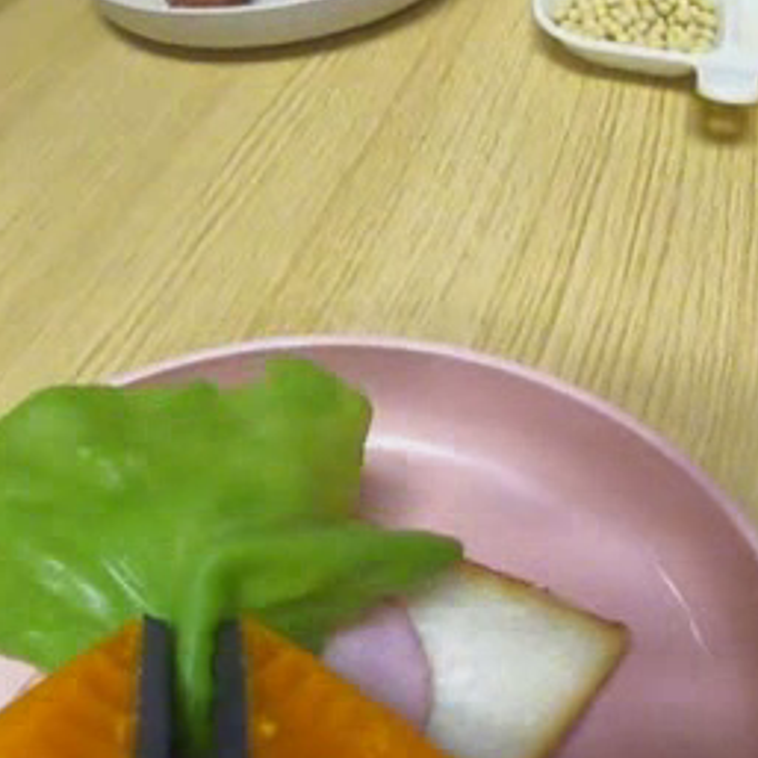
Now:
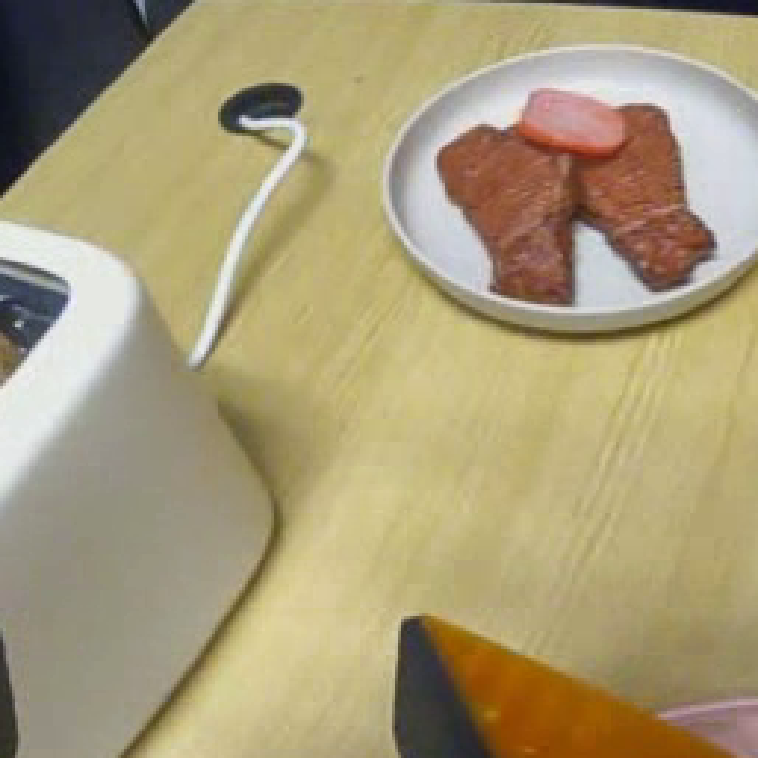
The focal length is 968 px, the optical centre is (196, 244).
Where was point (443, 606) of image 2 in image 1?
[47, 285]
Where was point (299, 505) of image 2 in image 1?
out of view
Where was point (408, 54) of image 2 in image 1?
out of view
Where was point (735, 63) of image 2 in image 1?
out of view
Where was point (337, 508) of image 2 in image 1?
out of view
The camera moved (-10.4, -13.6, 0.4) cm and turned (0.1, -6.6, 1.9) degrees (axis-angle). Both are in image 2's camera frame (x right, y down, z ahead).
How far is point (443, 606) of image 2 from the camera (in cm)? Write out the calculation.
Same point in image 1: (47, 285)
Lens distortion: too large to triangulate
Depth ≈ 32.3 cm
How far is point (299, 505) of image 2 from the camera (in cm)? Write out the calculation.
Same point in image 1: out of view, so can't triangulate
Depth ≈ 38.1 cm
